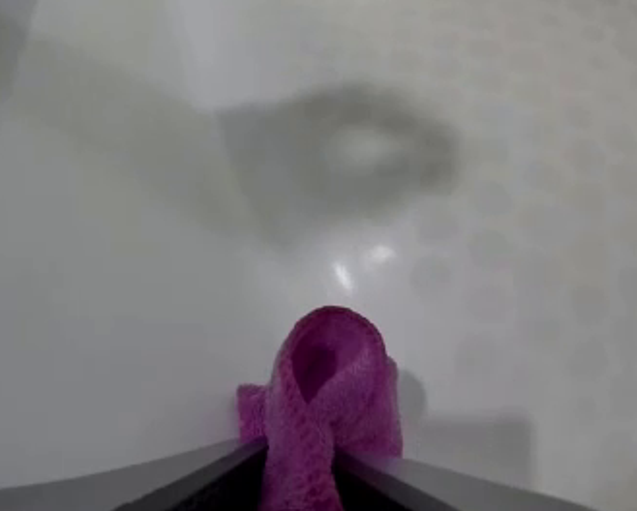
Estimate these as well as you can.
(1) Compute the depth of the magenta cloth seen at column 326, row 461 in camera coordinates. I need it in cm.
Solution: It's roughly 7.3 centimetres from the lens.
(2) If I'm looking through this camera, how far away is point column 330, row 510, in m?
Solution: About 0.064 metres.
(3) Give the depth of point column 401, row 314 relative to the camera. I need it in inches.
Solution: Around 6.7 inches.
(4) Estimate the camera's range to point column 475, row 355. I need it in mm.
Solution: Roughly 152 millimetres.
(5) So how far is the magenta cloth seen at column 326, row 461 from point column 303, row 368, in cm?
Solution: That's roughly 3.7 centimetres.
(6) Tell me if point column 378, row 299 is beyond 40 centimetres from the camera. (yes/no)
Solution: No.
